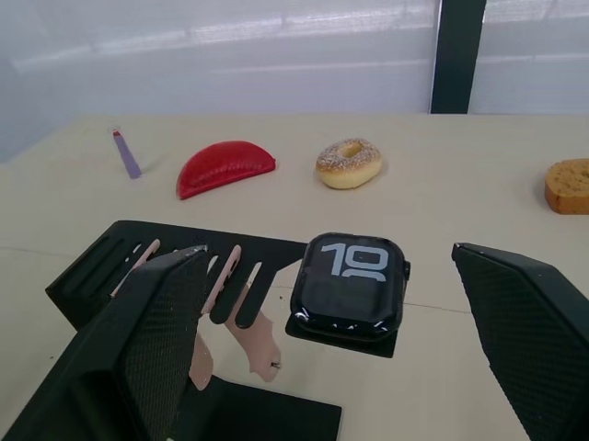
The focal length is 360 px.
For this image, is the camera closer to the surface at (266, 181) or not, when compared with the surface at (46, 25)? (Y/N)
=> Y
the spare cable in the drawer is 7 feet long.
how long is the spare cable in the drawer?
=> the spare cable is 7 feet long.
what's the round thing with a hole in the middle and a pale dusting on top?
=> a donut, maybe a toy one
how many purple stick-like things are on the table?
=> just one
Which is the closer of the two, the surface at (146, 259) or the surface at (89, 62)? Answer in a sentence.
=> Of the surface at (146, 259) and the surface at (89, 62), the camera is closer to the surface at (146, 259).
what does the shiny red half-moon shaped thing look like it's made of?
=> it looks like it's made of a glossy leather-like or plastic material.
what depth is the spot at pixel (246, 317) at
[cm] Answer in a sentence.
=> The spot at pixel (246, 317) is at a depth of 12.6 cm.
